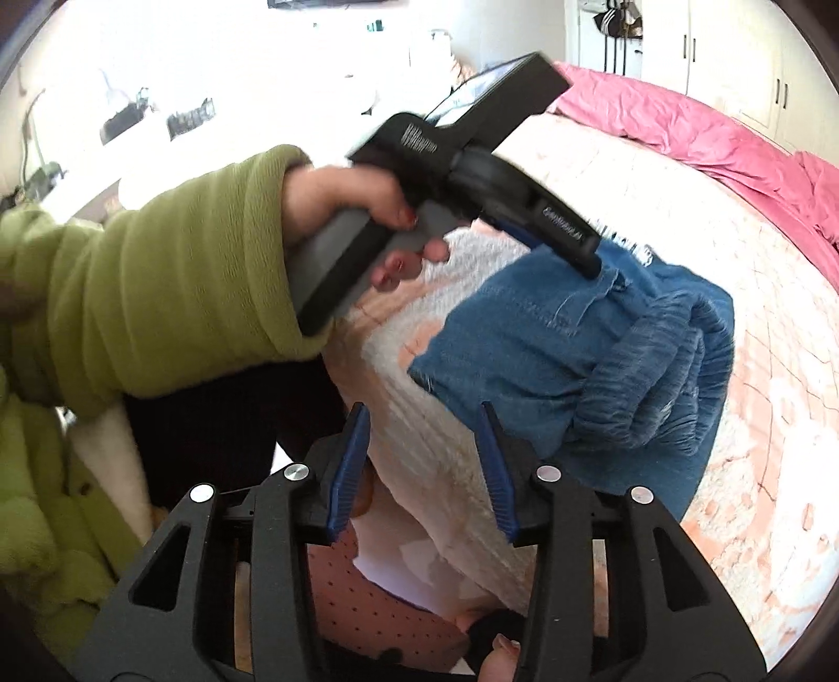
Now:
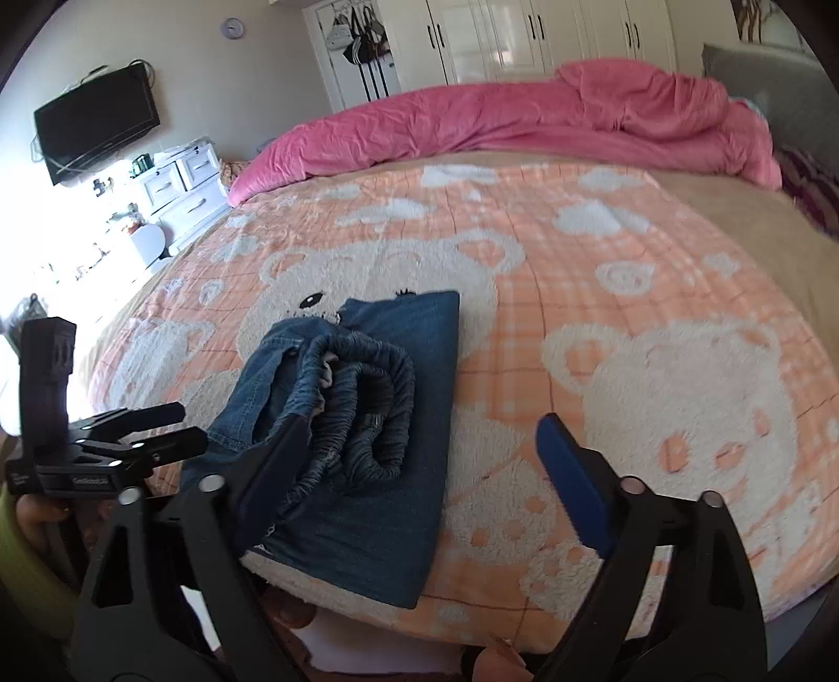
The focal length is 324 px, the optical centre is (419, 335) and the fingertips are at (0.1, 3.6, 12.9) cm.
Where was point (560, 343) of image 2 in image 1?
[778, 390]
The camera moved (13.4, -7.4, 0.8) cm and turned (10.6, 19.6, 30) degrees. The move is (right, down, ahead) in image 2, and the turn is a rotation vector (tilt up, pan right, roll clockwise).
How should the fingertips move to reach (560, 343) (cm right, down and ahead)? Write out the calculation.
Same point in image 1: (778, 390)
Lens distortion: too large to triangulate
Depth ~ 23.4 cm
Right of the camera ~ 11.0 cm
Down from the camera ~ 0.6 cm
Offset = (right, down, depth) - fingertips = (11.0, 0.6, 23.4) - (0.1, 3.6, 12.9) = (10.9, -3.0, 10.5) cm
If I closed now, would that point be between the fingertips? no
